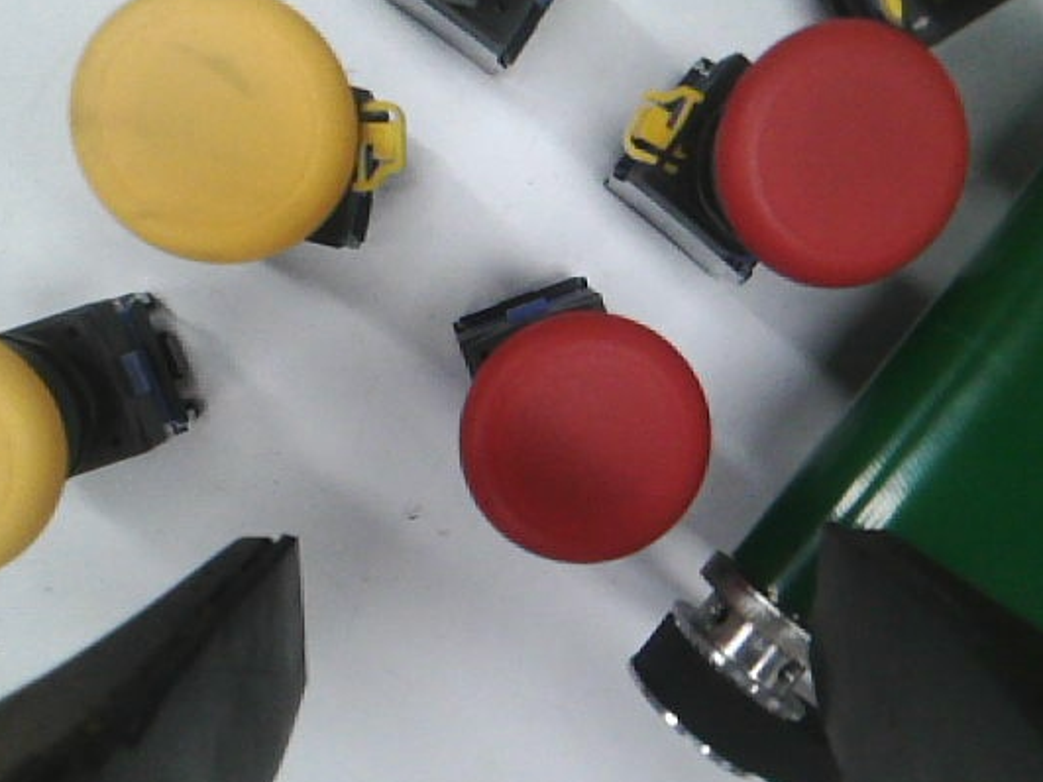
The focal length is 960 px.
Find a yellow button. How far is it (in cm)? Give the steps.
Position in the image: (211, 118)
Opposite edges: (136, 235), (323, 35)
Span in pixels = √((323 - 136)² + (235 - 35)²) = 274 px
Real span ≈ 3.8 cm
Distance from the camera = focal length · real span / span in pixels = 960 · 3.8 / 274 = 13.3 cm
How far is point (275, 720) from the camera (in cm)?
10.6
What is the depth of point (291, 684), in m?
0.112
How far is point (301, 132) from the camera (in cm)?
13.3
